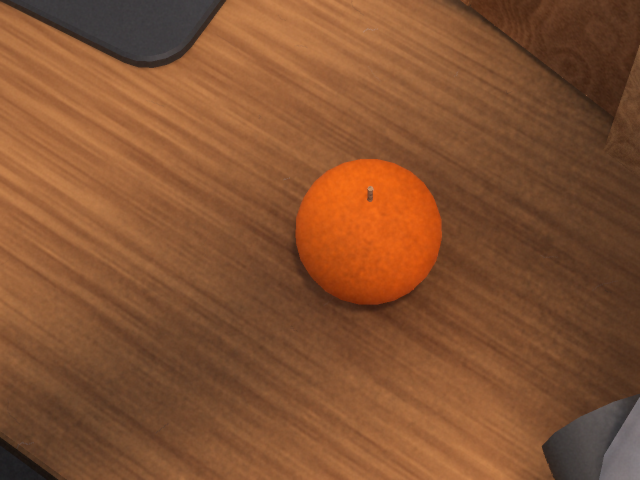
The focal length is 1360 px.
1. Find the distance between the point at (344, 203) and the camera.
61.1 centimetres
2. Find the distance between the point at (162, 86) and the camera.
71.3 centimetres
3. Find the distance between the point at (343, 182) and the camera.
61.7 centimetres
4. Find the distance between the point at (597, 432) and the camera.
43.8 centimetres
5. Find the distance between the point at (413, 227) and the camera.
61.0 centimetres
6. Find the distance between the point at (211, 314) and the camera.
65.4 centimetres
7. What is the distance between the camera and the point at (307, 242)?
62.0 centimetres
